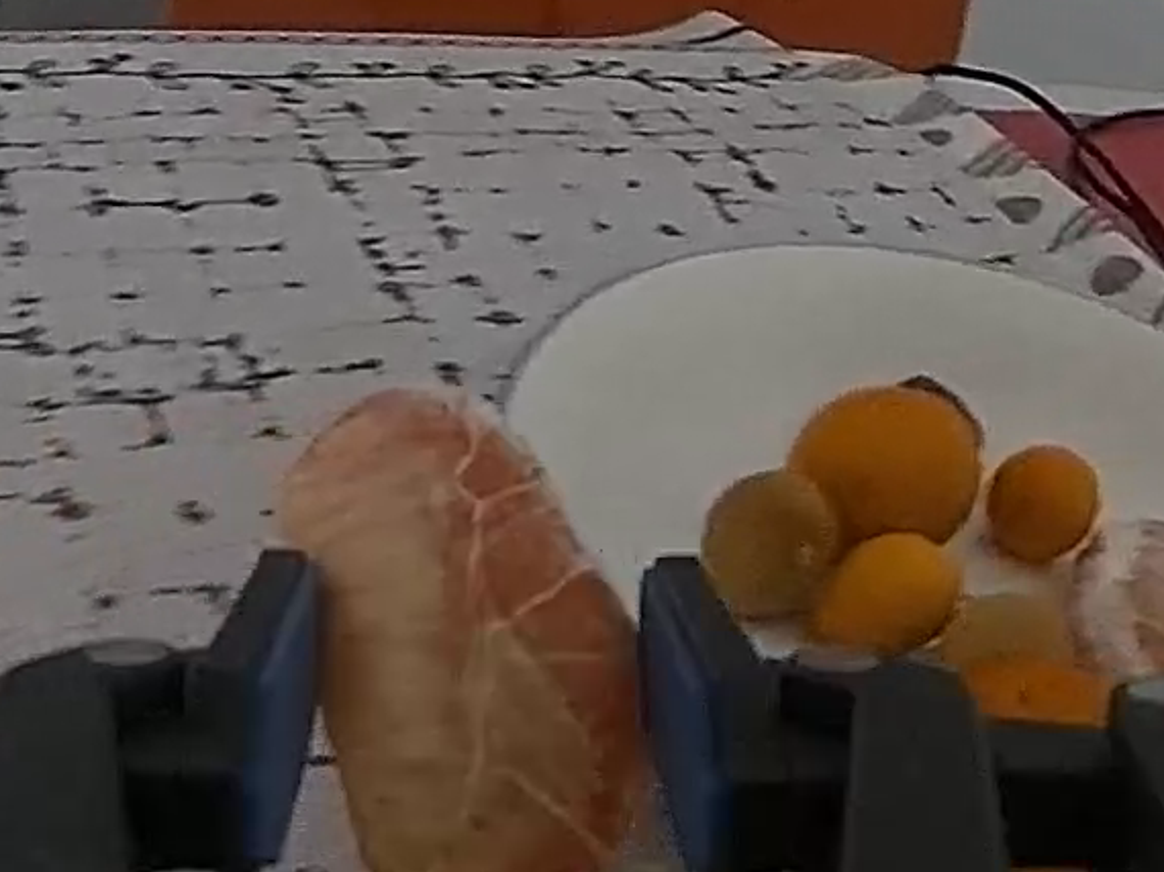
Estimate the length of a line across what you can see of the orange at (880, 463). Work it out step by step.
Actual span: about 3.8 cm
Edges: (789, 466), (979, 461)
Span in the image = sqrt((979 - 789)^2 + (466 - 461)^2) = 190 px
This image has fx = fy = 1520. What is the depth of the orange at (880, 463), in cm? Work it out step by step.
Distance = focal length * actual span / span in the image = 1520 * 3.8 / 190 = 30.4 cm
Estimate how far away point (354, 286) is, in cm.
37.3
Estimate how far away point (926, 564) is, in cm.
26.6
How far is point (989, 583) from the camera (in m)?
0.305
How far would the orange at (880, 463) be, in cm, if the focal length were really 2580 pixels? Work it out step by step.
Distance = focal length * actual span / span in the image = 2580 * 3.8 / 190 = 51.6 cm
